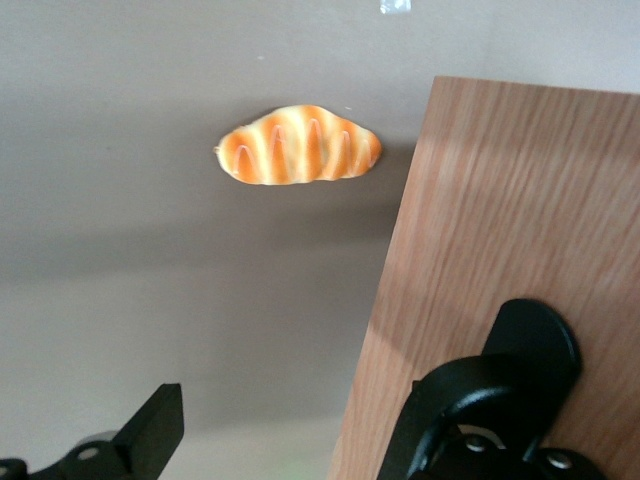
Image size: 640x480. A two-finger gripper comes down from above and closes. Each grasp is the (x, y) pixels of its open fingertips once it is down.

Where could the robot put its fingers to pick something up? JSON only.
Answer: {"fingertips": [[300, 90], [301, 188]]}

